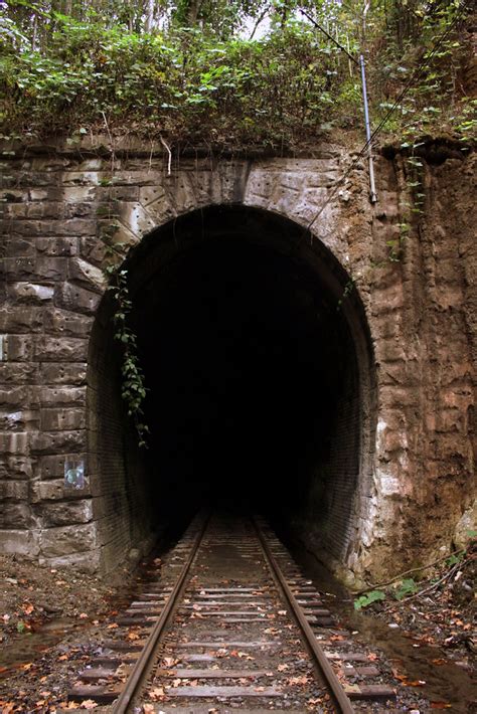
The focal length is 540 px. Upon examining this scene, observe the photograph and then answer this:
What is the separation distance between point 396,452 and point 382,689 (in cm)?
336

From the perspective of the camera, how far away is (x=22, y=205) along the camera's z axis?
6.95 meters

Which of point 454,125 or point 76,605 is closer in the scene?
point 76,605

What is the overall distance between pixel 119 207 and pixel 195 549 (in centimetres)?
549

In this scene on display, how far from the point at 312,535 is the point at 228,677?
6280 mm

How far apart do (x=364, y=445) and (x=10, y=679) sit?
4793mm

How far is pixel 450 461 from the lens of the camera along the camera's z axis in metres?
6.64

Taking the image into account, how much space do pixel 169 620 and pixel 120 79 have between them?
261 inches

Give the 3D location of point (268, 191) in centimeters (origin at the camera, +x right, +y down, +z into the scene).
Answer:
(39, -219, 717)

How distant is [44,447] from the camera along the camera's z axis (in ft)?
21.1

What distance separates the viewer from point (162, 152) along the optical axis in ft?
23.5

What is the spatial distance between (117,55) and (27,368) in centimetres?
426

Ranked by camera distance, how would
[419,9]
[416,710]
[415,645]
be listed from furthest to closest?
[419,9]
[415,645]
[416,710]

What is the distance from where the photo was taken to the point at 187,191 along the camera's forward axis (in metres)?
7.11

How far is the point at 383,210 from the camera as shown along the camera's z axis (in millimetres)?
7113

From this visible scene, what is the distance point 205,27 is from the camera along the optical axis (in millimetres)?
8898

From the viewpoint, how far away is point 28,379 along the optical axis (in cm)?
659

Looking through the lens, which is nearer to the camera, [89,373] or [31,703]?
[31,703]

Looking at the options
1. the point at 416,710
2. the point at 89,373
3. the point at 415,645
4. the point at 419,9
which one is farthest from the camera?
the point at 419,9

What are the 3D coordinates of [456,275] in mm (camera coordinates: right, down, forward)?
(2803, -1055, 6973)

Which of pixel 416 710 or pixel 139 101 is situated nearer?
pixel 416 710

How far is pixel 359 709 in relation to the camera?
3.40m

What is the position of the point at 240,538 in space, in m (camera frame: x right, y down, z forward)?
(0.03, 3.52, 10.51)
